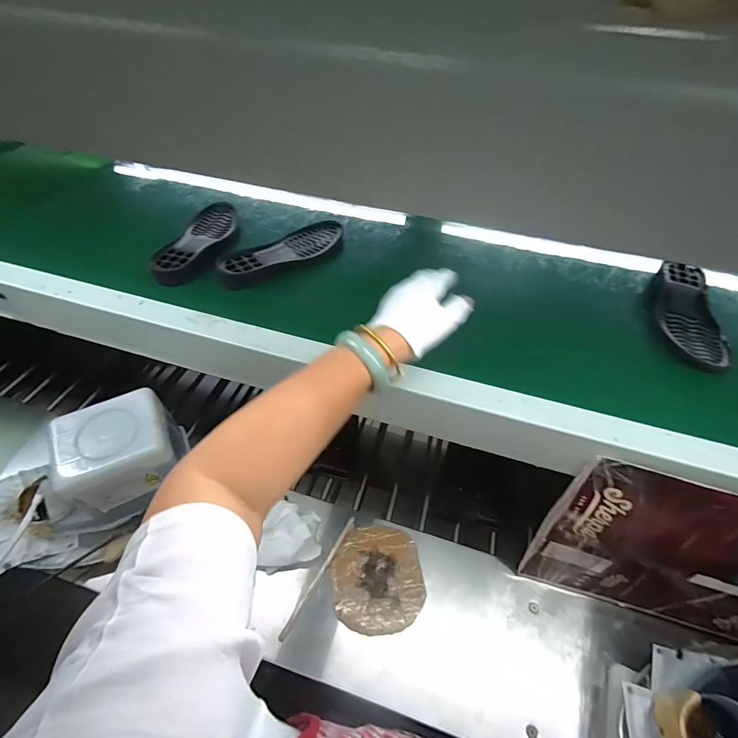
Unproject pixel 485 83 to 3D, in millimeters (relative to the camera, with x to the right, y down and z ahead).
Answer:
(233, -572, 778)

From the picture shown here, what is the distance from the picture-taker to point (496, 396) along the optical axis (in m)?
0.450

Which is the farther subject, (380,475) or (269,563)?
(380,475)

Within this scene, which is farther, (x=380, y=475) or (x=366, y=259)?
(x=380, y=475)

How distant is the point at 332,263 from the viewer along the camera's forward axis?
0.641 m

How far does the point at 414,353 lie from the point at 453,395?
0.098m

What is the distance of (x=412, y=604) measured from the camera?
1.953ft

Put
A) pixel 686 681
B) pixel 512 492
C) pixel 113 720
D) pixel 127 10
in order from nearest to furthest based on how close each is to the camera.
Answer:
pixel 113 720, pixel 686 681, pixel 512 492, pixel 127 10

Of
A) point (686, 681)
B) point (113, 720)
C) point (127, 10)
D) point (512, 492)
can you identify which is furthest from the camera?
point (127, 10)

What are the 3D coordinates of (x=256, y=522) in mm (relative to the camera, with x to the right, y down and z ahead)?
(-91, 124, 314)

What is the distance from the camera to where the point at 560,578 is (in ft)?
2.022

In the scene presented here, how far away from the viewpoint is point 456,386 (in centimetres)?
45.6

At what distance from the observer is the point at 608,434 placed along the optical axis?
16.42 inches

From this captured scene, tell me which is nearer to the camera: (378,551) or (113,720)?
(113,720)

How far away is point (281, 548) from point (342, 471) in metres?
0.189

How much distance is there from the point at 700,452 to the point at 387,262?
485 mm

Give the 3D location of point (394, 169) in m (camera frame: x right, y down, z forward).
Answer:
(0.065, -0.511, 0.997)

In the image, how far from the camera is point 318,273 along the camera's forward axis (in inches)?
25.11

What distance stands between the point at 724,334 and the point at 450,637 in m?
0.584

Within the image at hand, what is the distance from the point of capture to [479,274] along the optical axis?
63.1 centimetres

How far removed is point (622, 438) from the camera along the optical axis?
41.8 centimetres

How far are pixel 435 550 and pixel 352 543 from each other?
0.139 metres

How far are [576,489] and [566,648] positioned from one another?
0.290 meters
